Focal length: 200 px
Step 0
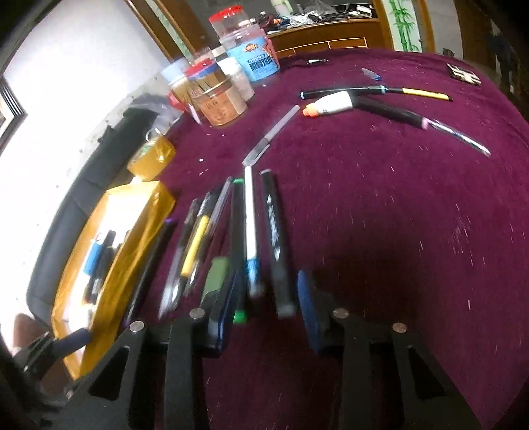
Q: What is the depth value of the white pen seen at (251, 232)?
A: Its depth is about 18.4 centimetres.
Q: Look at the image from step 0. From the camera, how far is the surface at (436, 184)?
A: Its depth is about 13.5 centimetres.
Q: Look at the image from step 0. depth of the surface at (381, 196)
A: Depth: 15.6 centimetres.
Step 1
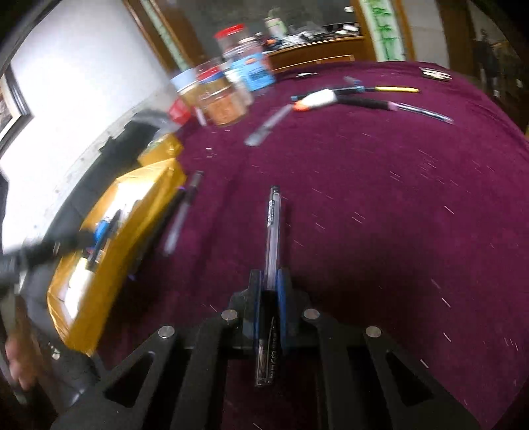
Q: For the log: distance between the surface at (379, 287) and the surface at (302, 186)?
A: Somewhere around 12.0 centimetres.
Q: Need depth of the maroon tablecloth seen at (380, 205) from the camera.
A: The maroon tablecloth seen at (380, 205) sits about 14.8 centimetres away.
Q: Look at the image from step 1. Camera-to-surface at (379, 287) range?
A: That's 11.2 centimetres.
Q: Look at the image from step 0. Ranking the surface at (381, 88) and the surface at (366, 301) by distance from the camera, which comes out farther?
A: That's the surface at (381, 88).
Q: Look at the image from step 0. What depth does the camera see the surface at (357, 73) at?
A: It's roughly 30.1 centimetres from the lens.
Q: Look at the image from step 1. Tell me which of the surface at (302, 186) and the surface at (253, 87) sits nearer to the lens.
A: The surface at (302, 186) is nearer.
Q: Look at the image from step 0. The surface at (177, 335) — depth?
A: Looks like 6.3 centimetres.
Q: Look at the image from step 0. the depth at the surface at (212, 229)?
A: About 21.0 centimetres.
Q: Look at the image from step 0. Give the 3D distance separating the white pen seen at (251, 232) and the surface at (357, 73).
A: It's about 39.1 centimetres.
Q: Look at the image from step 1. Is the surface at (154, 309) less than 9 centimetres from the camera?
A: no
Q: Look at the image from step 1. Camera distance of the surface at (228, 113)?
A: Somewhere near 38.6 centimetres.
